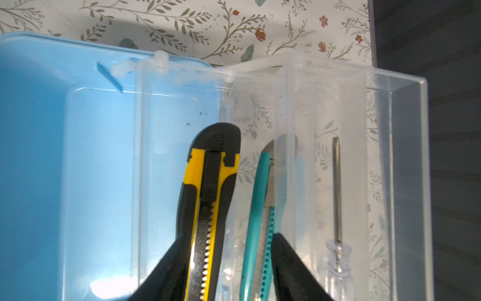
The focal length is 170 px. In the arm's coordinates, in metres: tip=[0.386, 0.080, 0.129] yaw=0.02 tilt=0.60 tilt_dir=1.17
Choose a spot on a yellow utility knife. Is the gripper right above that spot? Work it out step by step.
Yellow utility knife: at (208, 182)
Going straight down, the gripper lands at: (219, 224)
Error right in the picture ≈ -0.008 m
Error up in the picture ≈ 0.028 m
Picture right, in the arm's axes = (cos(yaw), sin(yaw)) = (cos(0.02), sin(0.02)) = (1.000, 0.020)
Picture up, in the arm's axes = (-sin(yaw), cos(yaw)) = (-0.020, 1.000)
Move = error right × picture right + error up × picture up = -0.008 × (1.000, 0.020) + 0.028 × (-0.020, 1.000) = (-0.009, 0.028) m
New position = tip + move = (0.386, 0.080) + (-0.009, 0.028) = (0.377, 0.108) m
Length of the move = √((-0.009)² + 0.028²) = 0.029 m
Lined up (within 0.02 m)? 0.029 ≥ 0.02, so no
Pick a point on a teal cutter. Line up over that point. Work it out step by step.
Teal cutter: at (256, 208)
Going straight down, the gripper lands at: (219, 224)
Error right in the picture ≈ 0.030 m
Error up in the picture ≈ 0.007 m
Picture right, in the arm's axes = (cos(yaw), sin(yaw)) = (cos(0.02), sin(0.02)) = (1.000, 0.020)
Picture up, in the arm's axes = (-sin(yaw), cos(yaw)) = (-0.020, 1.000)
Move = error right × picture right + error up × picture up = 0.030 × (1.000, 0.020) + 0.007 × (-0.020, 1.000) = (0.030, 0.008) m
New position = tip + move = (0.386, 0.080) + (0.030, 0.008) = (0.416, 0.088) m
Length of the move = √(0.030² + 0.008²) = 0.031 m
Already lined up (within 0.02 m)? 0.031 ≥ 0.02, so no
